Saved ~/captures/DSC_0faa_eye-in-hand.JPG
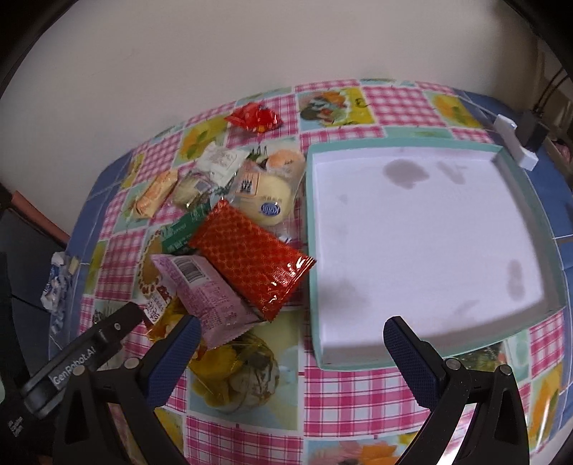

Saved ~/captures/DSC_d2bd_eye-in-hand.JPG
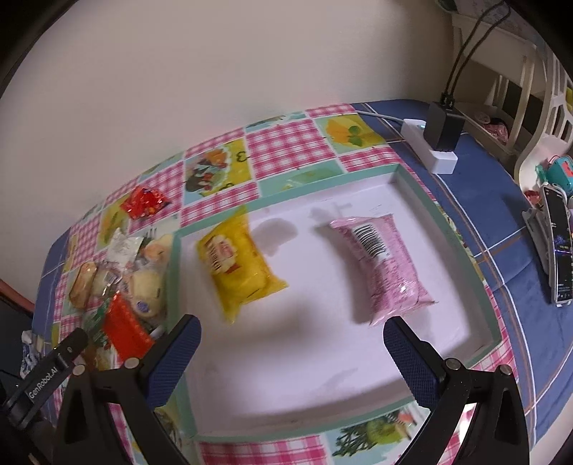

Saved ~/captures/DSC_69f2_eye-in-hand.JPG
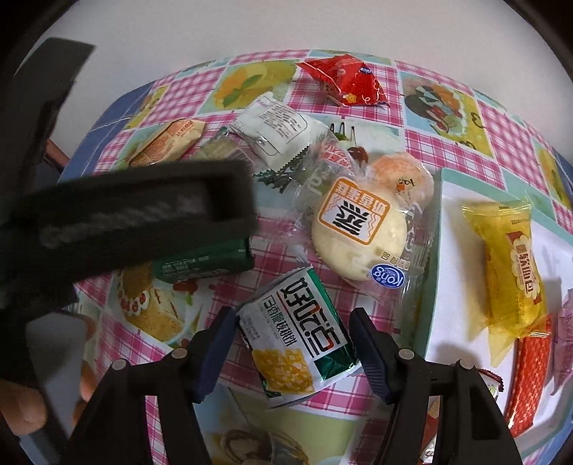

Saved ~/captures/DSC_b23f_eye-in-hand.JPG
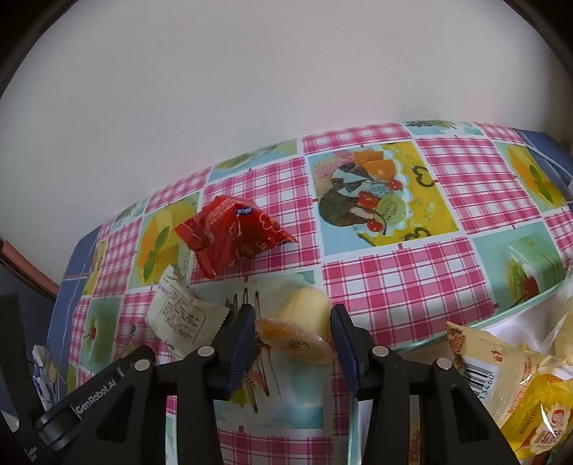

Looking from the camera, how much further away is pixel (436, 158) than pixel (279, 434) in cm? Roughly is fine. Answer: 7 cm, approximately.
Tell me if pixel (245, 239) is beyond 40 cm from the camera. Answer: No.
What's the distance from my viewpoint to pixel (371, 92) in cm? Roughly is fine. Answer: Pixel (371, 92) sits about 19 cm away.
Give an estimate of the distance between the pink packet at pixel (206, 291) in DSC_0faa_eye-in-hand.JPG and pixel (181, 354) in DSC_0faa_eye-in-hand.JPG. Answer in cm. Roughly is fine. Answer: It comes to 9 cm.
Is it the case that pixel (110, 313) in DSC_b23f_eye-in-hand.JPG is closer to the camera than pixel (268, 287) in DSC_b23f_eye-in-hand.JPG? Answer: No.
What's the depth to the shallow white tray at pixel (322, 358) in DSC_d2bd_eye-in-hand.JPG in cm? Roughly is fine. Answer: Around 17 cm.
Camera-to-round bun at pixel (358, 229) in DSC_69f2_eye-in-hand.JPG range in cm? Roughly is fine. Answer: It's 10 cm away.
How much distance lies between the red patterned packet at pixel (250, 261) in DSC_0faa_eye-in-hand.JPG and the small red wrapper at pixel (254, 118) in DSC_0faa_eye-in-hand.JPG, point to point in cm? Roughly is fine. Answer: Roughly 22 cm in a straight line.
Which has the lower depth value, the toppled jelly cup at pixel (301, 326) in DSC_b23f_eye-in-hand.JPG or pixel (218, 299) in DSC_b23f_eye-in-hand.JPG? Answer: It's the toppled jelly cup at pixel (301, 326) in DSC_b23f_eye-in-hand.JPG.
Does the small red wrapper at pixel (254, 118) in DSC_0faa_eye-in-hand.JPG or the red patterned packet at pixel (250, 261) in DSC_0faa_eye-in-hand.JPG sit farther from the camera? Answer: The small red wrapper is deeper.
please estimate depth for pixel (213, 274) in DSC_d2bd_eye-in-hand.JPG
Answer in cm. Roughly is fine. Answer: Maybe 18 cm.
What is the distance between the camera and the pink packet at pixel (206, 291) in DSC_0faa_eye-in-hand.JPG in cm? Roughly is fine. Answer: Close to 16 cm.
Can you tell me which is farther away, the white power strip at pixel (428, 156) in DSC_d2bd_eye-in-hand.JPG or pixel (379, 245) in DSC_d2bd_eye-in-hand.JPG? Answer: The white power strip at pixel (428, 156) in DSC_d2bd_eye-in-hand.JPG lies farther out.
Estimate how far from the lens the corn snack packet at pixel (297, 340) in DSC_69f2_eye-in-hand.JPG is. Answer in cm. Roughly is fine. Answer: Depth: 10 cm.
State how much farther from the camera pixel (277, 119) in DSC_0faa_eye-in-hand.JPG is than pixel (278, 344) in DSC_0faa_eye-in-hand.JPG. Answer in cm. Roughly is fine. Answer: My estimate is 11 cm.
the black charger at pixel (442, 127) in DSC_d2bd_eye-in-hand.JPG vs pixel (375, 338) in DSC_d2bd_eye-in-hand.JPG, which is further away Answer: The black charger at pixel (442, 127) in DSC_d2bd_eye-in-hand.JPG is farther.
